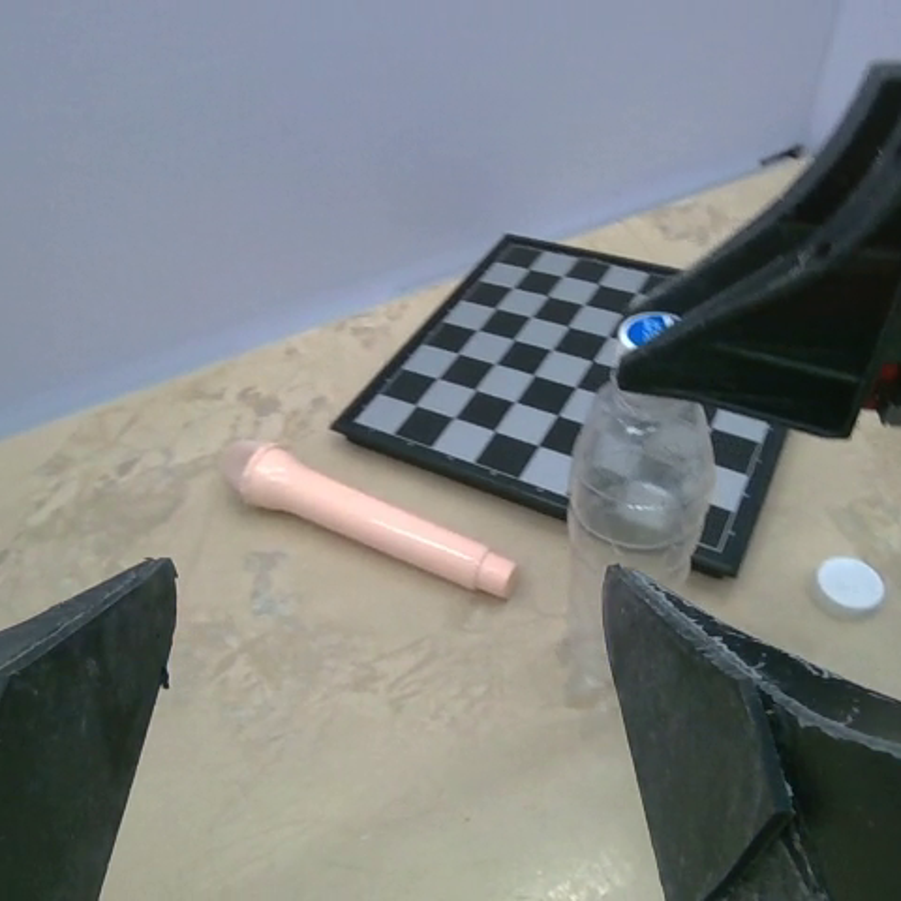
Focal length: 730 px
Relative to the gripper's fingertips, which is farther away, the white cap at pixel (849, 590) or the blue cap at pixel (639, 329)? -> white cap
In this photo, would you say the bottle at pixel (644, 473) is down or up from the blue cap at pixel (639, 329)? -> down
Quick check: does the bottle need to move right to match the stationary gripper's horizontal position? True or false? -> False
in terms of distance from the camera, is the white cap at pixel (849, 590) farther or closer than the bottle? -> farther
